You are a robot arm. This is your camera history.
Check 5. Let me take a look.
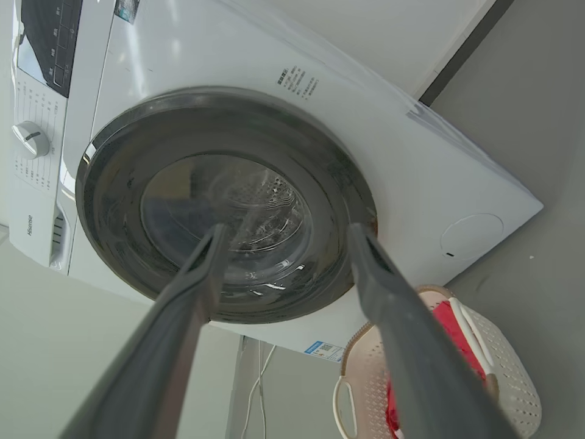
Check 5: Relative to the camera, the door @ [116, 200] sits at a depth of 0.464 meters.
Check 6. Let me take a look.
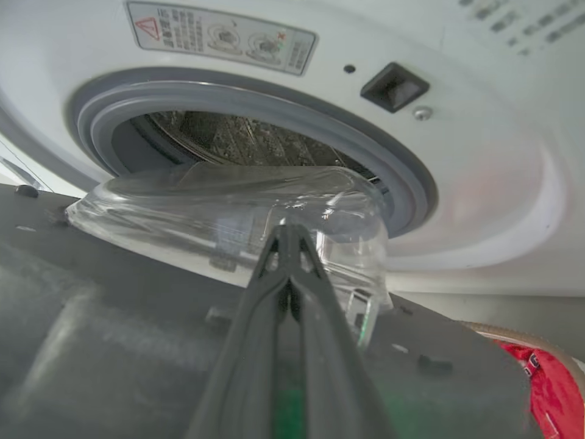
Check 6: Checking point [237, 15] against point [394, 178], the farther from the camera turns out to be point [394, 178].
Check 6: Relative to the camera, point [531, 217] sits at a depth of 0.222 meters.
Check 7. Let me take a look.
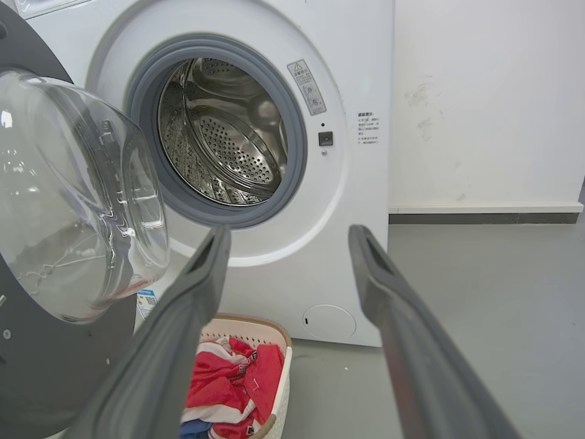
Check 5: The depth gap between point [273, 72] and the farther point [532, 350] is 0.102 meters.
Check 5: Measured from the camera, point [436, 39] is 0.865 meters away.
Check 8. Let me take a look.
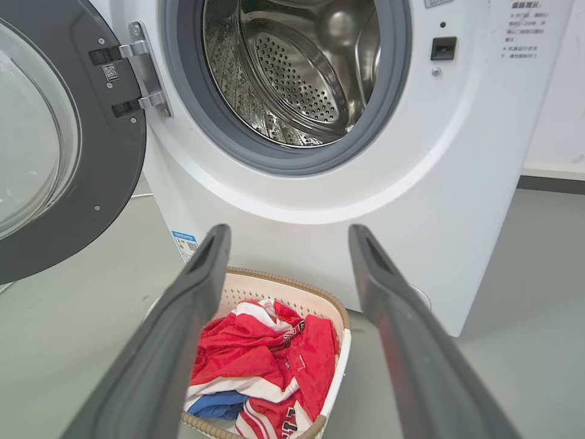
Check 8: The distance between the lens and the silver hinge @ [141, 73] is 0.445 meters.
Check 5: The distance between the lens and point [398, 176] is 0.466 meters.
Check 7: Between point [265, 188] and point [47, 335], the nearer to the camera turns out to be point [47, 335].
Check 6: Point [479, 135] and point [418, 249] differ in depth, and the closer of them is point [479, 135].
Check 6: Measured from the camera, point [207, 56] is 0.143 meters away.
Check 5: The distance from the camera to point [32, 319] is 1.166 meters.
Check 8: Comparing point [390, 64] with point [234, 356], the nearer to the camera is point [390, 64].
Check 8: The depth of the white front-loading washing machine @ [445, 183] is 0.370 meters.
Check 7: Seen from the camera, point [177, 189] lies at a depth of 0.619 meters.
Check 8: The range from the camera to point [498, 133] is 0.316 meters.
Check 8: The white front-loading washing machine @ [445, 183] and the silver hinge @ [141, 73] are 0.458 meters apart.
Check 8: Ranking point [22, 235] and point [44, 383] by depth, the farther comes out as point [44, 383].
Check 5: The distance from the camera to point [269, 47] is 0.353 meters.
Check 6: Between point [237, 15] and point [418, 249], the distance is 0.319 meters.
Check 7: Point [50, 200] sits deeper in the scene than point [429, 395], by 0.214 meters.
